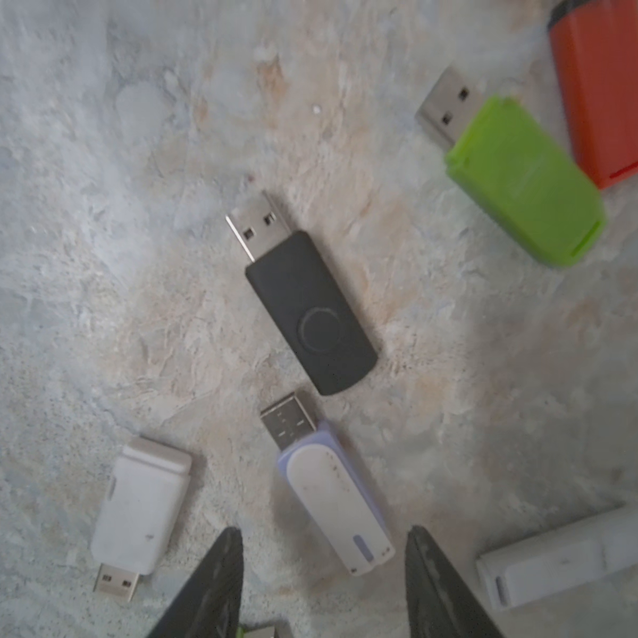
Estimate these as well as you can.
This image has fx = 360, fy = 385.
1. How far across, left or right, is the rounded lavender-and-white usb drive at (335, 492) from the jaws, in centimeters?
right by 0.3 cm
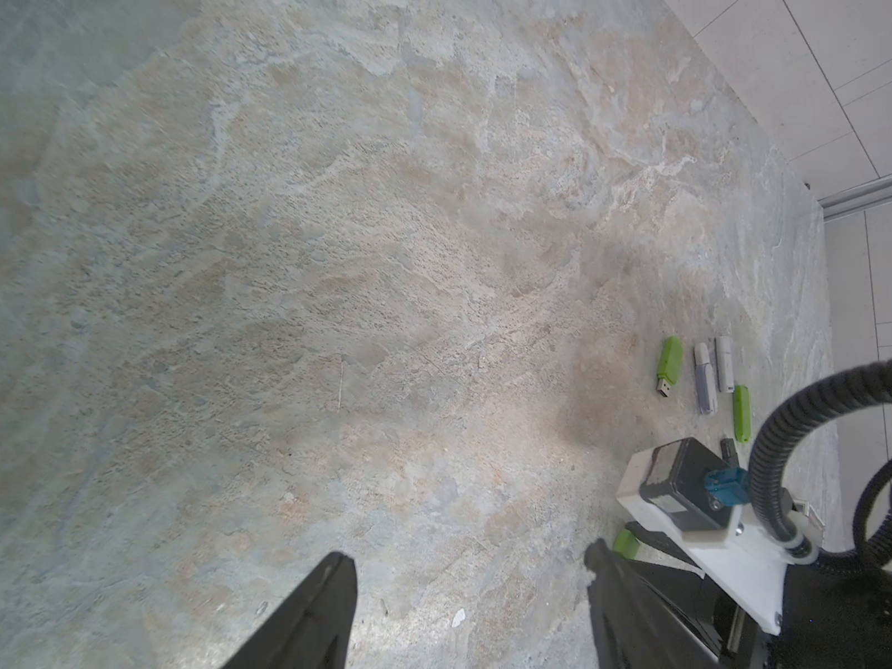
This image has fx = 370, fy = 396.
2. How far across, left or right, is the green usb drive at (670, 370) from the jaws, in centimeters?
right by 17.3 cm
